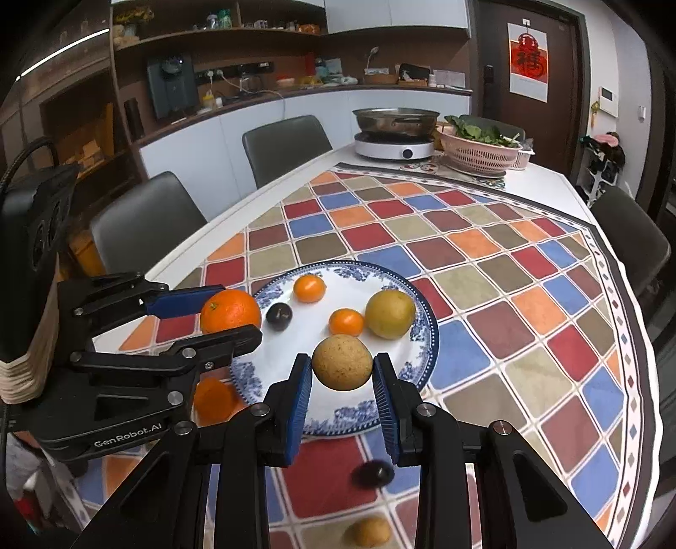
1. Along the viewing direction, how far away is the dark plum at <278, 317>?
About 0.265m.
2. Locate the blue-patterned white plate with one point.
<325, 407>
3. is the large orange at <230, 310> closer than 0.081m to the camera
No
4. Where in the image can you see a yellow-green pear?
<389, 315>
